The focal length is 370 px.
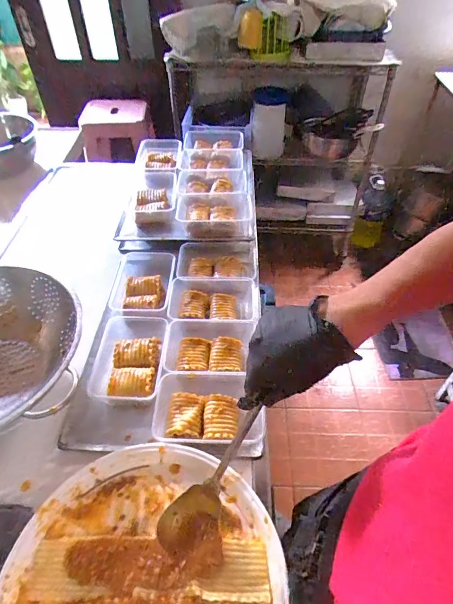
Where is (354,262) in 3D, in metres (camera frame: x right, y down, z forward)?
(0.738, -0.230, 2.125)

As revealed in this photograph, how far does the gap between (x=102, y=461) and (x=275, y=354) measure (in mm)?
355

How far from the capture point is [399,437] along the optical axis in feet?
4.774

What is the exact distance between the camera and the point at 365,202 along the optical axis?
190.3 centimetres

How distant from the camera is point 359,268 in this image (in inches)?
85.40

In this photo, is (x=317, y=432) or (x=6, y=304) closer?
(x=6, y=304)

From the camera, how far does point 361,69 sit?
55.42 inches

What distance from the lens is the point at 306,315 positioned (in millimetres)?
361

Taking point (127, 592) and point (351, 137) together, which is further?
point (351, 137)

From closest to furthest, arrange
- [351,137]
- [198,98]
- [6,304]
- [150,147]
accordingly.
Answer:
[6,304], [150,147], [351,137], [198,98]

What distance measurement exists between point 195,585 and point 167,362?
1.058 feet

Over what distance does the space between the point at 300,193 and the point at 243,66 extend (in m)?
0.679

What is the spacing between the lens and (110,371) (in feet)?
2.229

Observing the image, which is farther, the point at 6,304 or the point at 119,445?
the point at 6,304

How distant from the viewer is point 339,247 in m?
2.078

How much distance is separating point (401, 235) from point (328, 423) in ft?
3.413

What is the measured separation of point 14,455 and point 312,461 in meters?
1.113

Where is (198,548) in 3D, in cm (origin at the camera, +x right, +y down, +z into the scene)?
(-3.6, 32.3, 48.4)

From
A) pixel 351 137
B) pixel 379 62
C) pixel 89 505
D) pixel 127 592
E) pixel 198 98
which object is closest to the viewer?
pixel 127 592

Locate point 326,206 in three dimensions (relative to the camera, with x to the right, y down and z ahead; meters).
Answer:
(0.509, -0.489, 1.885)

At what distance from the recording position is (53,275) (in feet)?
3.573

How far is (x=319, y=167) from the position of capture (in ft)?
6.265

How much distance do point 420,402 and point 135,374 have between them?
4.468 feet
